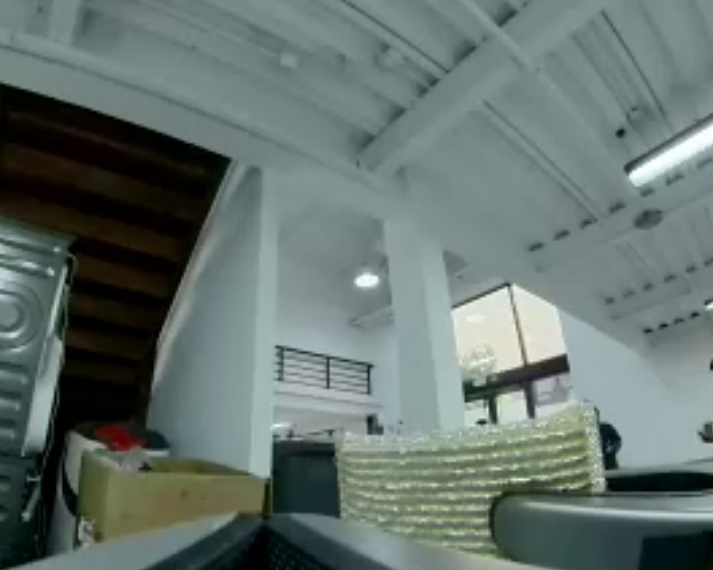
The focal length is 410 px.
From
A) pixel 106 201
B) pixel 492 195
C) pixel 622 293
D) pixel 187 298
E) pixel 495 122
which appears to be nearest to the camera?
pixel 106 201

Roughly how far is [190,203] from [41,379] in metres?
1.36

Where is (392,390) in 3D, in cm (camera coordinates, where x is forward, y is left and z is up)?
(513.4, -48.6, -132.5)

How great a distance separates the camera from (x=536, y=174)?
265.6 cm

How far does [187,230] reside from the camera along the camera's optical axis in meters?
2.26

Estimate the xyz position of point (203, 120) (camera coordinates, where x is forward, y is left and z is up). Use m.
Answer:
(1.695, 0.661, 0.764)

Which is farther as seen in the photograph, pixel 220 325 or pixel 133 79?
pixel 220 325

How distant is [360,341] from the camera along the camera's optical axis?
17.320 ft

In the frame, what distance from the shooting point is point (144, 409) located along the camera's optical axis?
2.66m

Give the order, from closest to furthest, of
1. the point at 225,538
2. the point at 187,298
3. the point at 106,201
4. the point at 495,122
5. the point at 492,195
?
the point at 225,538 → the point at 106,201 → the point at 495,122 → the point at 187,298 → the point at 492,195

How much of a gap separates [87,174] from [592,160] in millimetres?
3038

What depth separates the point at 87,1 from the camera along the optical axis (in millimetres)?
1263

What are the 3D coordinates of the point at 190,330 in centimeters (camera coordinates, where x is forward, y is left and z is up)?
(234.0, 101.3, -27.9)

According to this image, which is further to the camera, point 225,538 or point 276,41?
point 276,41

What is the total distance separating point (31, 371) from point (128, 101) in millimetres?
1213

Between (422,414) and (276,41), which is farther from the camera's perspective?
(422,414)

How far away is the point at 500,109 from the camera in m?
2.17

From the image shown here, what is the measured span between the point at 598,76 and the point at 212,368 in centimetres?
253.2

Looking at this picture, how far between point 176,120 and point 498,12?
1.53 m

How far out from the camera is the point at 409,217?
2.39 meters

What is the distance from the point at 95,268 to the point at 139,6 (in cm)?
145.6

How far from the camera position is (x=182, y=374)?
7.435 ft

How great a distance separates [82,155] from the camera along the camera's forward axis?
1.76 meters
